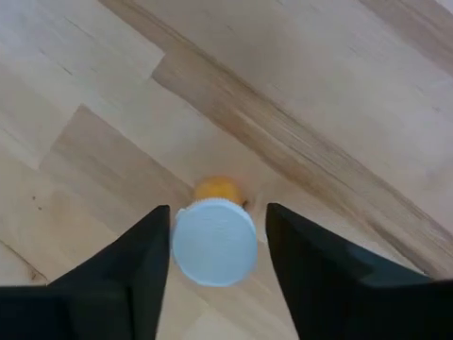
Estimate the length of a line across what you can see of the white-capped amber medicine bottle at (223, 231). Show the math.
True span ≈ 2.4 cm
Edges: (174, 231), (255, 231)
Apparent span = 255 − 174 = 81 px
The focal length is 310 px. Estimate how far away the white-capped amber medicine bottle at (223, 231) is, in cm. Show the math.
Depth = focal length × true span / apparent span = 310 × 2.4 / 81 = 9.2 cm
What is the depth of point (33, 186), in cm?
16.2
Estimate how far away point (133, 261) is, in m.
0.066
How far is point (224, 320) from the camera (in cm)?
15.9
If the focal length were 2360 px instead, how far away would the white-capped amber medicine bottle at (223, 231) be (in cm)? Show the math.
Depth = focal length × true span / apparent span = 2360 × 2.4 / 81 = 69.9 cm
